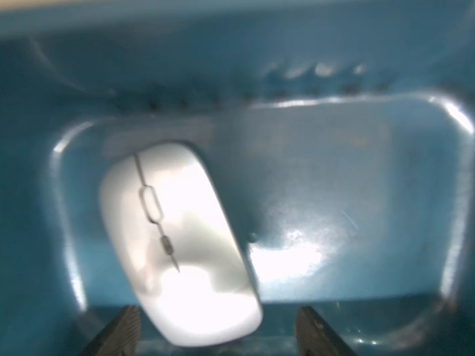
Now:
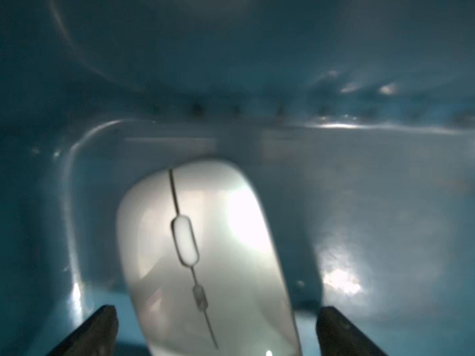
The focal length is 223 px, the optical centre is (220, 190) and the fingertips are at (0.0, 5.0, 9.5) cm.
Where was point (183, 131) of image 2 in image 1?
[144, 123]
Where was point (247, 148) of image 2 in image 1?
[197, 131]
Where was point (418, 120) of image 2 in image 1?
[334, 93]
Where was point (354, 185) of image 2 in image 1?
[284, 150]
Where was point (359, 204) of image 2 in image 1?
[290, 164]
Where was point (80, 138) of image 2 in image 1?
[64, 138]
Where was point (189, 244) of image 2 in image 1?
[154, 206]
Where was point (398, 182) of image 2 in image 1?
[320, 143]
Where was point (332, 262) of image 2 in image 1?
[274, 213]
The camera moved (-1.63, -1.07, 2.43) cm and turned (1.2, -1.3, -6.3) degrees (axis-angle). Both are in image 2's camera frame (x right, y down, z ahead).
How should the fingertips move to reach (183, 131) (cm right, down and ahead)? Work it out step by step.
Same point in image 1: (144, 123)
Lens distortion: small
Without the rotation = (144, 123) rotated by (-1.2, 1.3, 6.3) degrees = (157, 121)
Shift in x = 157 − 183 = -26 px
Pixels from centre = 157 − 220 = -63 px
Depth = (focal length × move right − pixels from centre × move ahead) / shift = (223 × (-1.63) − (-63) × 2.43) / (-26) = (-363.49 − (-153.09)) / (-26) = -210.4 / (-26) = 8.1 cm
Right of the camera = (x − centre x) × depth / focal length = (183 − 220) × 8.1 / 223 = -1.3 cm
Down from the camera = (y − centre y) × depth / focal length = (131 − 190) × 8.1 / 223 = -2.1 cm
Offset = (right, down, depth) − fingertips = (-1.3, -2.1, 8.1) − (0.0, 5.0, 9.5) = (-1.3, -7.1, -1.4) cm
Would closing now pinch that exact spot? no
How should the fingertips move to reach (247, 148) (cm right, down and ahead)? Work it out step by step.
Same point in image 1: (197, 131)
Lens distortion: small
Without the rotation = (197, 131) rotated by (-1.2, 1.3, 6.3) degrees = (209, 134)
Shift in x = 209 − 247 = -38 px
Pixels from centre = 209 − 220 = -11 px
Depth = (focal length × move right − pixels from centre × move ahead) / shift = (223 × (-1.63) − (-11) × 2.43) / (-38) = (-363.49 − (-26.73)) / (-38) = -336.76 / (-38) = 8.9 cm
Right of the camera = (x − centre x) × depth / focal length = (247 − 220) × 8.9 / 223 = 1.1 cm
Down from the camera = (y − centre y) × depth / focal length = (148 − 190) × 8.9 / 223 = -1.7 cm
Offset = (right, down, depth) − fingertips = (1.1, -1.7, 8.9) − (0.0, 5.0, 9.5) = (1.1, -6.7, -0.6) cm
Would closing now pinch that exact spot? no
